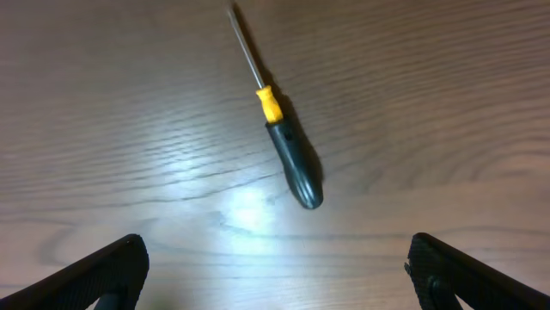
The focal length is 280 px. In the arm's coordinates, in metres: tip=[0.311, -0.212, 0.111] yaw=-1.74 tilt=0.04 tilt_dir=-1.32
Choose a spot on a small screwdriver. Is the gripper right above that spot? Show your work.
Small screwdriver: at (304, 184)
Going straight down, the gripper lands at: (267, 135)
Error right in the image ≈ 0.027 m
Error up in the image ≈ -0.032 m
Image right, in the arm's axes = (cos(yaw), sin(yaw)) = (cos(-1.74), sin(-1.74)) = (-0.168, -0.986)
Image up, in the arm's axes = (-sin(yaw), cos(yaw)) = (0.986, -0.168)
Move = error right * image right + error up * image up = 0.027 * (-0.168, -0.986) + (-0.032) * (0.986, -0.168) = (-0.036, -0.021) m
Goal = tip + move = (0.311, -0.212) + (-0.036, -0.021) = (0.275, -0.233) m
Length of the move = sqrt((-0.036)^2 + (-0.021)^2) = 0.042 m
Lined up (within 0.02 m)? 0.042 >= 0.02, so no
